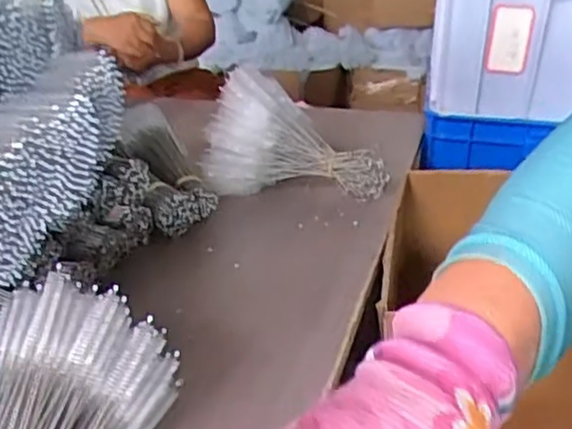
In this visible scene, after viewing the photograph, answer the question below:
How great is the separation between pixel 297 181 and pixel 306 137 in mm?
55

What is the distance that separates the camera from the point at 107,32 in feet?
4.395

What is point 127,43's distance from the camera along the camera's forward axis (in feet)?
4.563

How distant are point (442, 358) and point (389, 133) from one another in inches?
44.40

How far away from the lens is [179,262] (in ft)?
2.148

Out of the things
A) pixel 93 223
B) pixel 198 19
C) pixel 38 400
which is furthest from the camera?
pixel 198 19

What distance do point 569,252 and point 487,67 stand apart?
76.3cm

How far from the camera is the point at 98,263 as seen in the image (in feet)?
2.043

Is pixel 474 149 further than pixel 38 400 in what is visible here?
Yes

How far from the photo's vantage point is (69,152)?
0.512 metres

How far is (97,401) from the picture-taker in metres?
0.376

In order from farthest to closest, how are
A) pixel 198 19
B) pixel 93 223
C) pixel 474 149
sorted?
1. pixel 198 19
2. pixel 474 149
3. pixel 93 223

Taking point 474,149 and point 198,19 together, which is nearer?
point 474,149

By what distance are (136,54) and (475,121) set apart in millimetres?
740

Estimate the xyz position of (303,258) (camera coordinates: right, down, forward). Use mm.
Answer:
(17, 45, 689)

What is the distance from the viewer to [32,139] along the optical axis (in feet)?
1.522

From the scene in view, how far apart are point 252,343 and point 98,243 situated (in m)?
0.181

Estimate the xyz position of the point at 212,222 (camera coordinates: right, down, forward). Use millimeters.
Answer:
(-82, 9, 756)

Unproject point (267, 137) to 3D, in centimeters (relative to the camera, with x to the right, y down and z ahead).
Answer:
(-2.2, -9.3, 82.7)

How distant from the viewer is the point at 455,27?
944 mm

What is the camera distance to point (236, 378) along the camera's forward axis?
49.7 cm

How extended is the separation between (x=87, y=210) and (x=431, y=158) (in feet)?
1.919

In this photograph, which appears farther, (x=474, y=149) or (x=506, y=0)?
(x=474, y=149)
